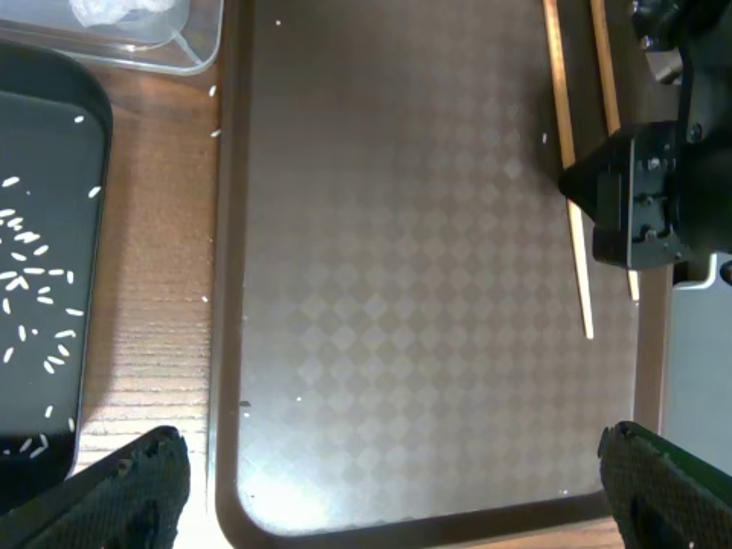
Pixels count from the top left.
Q: Which way should you move, and how far in each direction, so you point directly at the black tray at [29, 92] in millimeters?
A: 164 left, 49 up
Q: Estimate how far from the lens the black tray at [29, 92] is. I need it in millimeters. Number only.
A: 222
